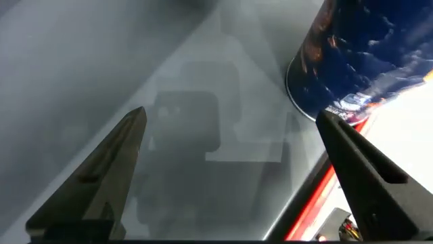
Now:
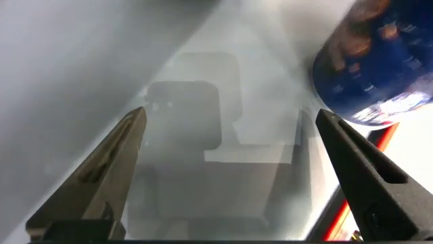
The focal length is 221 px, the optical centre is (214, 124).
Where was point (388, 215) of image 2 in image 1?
on the gripper
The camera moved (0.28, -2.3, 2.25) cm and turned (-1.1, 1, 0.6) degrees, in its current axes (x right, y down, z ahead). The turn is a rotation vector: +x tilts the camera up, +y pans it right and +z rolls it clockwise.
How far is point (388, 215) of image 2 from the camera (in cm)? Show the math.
Match in image 1: it moves with the camera, so can't triangulate
Depth by eye ≈ 7.2 cm
